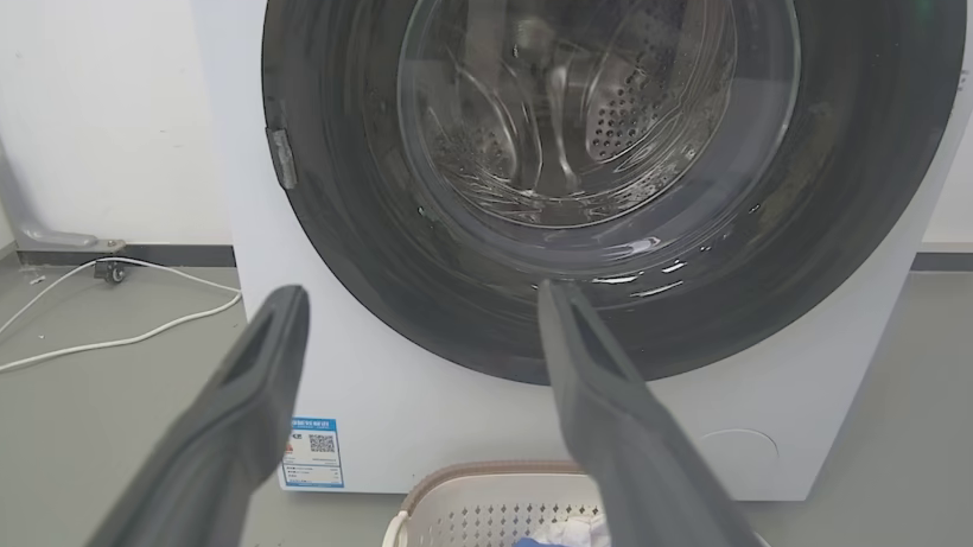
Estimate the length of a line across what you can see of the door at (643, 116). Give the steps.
Physical size ≈ 49.3 cm
Opposite edges: (266, 116), (948, 116)
Size in the image = 948 - 266 = 682 px
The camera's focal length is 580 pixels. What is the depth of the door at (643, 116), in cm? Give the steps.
Distance = focal length * physical size / size in the image = 580 * 49.3 / 682 = 41.9 cm
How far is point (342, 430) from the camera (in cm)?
62.8
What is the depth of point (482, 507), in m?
0.57
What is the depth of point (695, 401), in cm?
59.0
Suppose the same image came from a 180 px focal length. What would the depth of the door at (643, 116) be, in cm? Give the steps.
Distance = focal length * physical size / size in the image = 180 * 49.3 / 682 = 13.0 cm
